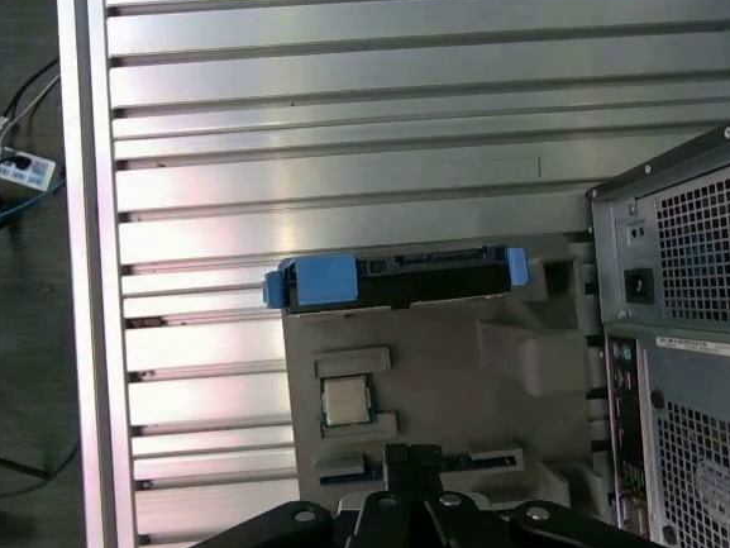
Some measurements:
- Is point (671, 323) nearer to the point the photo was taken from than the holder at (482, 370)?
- Yep.
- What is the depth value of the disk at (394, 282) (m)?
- It's roughly 0.223 metres from the lens.
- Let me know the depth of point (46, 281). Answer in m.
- About 1.221 metres.
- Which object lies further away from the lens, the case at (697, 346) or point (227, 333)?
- Point (227, 333) is deeper.
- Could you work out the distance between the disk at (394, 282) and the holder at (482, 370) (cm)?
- Best guess: 17.6 centimetres.
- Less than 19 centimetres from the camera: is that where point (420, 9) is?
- Nope.
